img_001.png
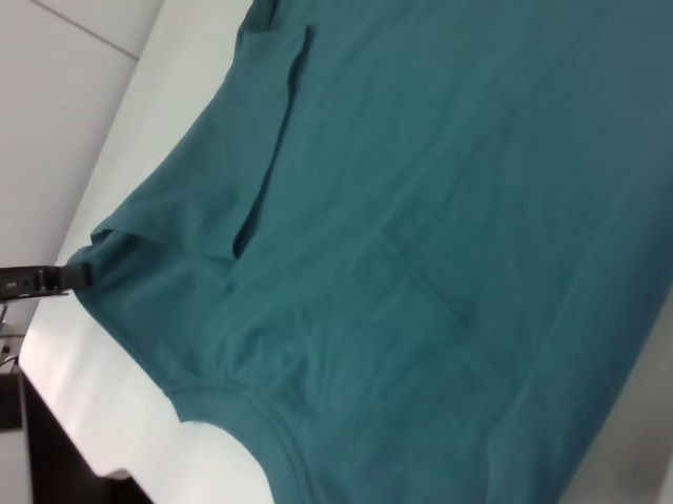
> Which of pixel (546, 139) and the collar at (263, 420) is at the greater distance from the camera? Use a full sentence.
Of pixel (546, 139) and the collar at (263, 420), the one farther from the camera is the collar at (263, 420).
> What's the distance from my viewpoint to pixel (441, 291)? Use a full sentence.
Measured from the camera, pixel (441, 291) is 284 millimeters away.
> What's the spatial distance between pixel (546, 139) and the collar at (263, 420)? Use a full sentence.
As the crow flies, pixel (546, 139) to the collar at (263, 420) is 201 millimeters.
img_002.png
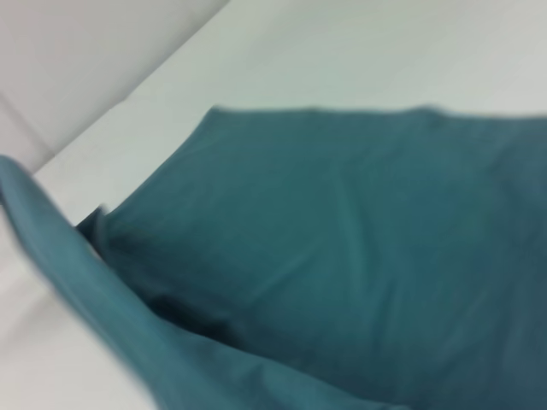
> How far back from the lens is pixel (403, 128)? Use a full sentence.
The distance from the camera to pixel (403, 128) is 481 millimeters.
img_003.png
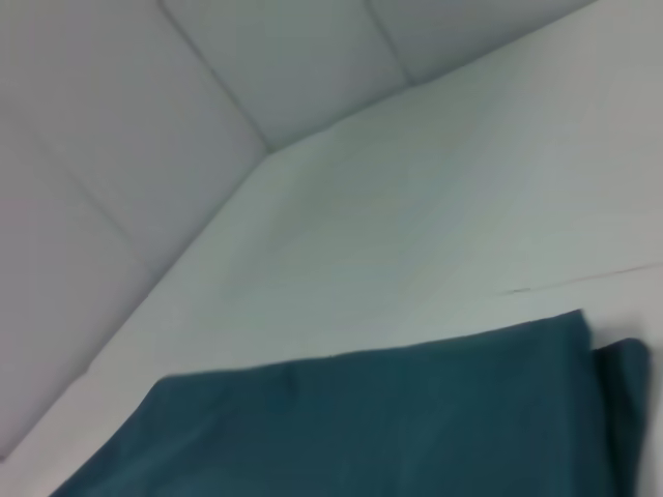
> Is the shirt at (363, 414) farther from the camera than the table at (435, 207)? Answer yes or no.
no
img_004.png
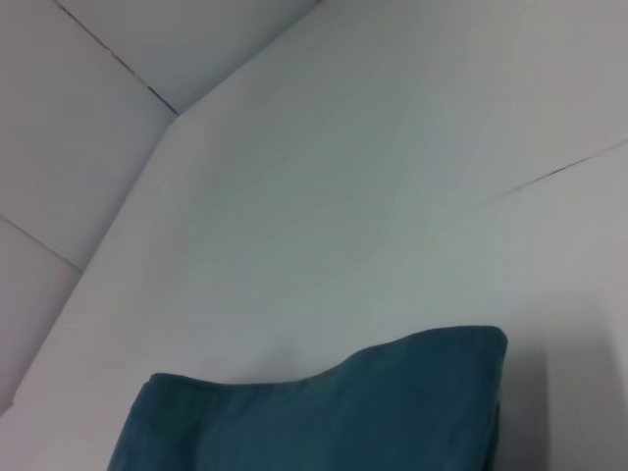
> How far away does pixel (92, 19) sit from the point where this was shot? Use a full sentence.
The distance between the lens and pixel (92, 19) is 997 millimeters.
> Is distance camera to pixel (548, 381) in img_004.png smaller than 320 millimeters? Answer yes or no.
yes
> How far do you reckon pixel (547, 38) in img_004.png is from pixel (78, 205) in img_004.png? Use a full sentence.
From pixel (547, 38) in img_004.png to pixel (78, 205) in img_004.png it is 742 millimeters.
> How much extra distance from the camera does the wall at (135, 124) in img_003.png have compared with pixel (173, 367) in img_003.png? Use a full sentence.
Depth-wise, the wall at (135, 124) in img_003.png exceeds pixel (173, 367) in img_003.png by 341 millimeters.
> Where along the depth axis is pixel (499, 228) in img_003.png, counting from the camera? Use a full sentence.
Seen from the camera, pixel (499, 228) in img_003.png lies at a depth of 552 millimeters.
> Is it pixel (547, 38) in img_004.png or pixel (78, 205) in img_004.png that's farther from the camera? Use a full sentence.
Of pixel (547, 38) in img_004.png and pixel (78, 205) in img_004.png, the camera is farther from pixel (78, 205) in img_004.png.
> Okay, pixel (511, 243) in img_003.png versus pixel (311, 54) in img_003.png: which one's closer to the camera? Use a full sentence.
Between pixel (511, 243) in img_003.png and pixel (311, 54) in img_003.png, the one more in the foreground is pixel (511, 243) in img_003.png.
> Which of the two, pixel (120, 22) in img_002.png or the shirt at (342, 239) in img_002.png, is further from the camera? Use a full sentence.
For pixel (120, 22) in img_002.png versus the shirt at (342, 239) in img_002.png, the deeper object is pixel (120, 22) in img_002.png.
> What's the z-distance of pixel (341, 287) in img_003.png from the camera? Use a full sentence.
The camera is separated from pixel (341, 287) in img_003.png by 646 millimeters.
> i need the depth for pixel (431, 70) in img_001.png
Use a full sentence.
From where the picture was taken, pixel (431, 70) in img_001.png is about 350 millimeters away.
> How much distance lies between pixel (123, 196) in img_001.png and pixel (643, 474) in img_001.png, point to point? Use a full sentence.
In the real scene, pixel (123, 196) in img_001.png and pixel (643, 474) in img_001.png are separated by 645 millimeters, point to point.
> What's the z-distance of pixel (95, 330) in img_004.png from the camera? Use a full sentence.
Pixel (95, 330) in img_004.png appears at a camera distance of 694 millimeters.
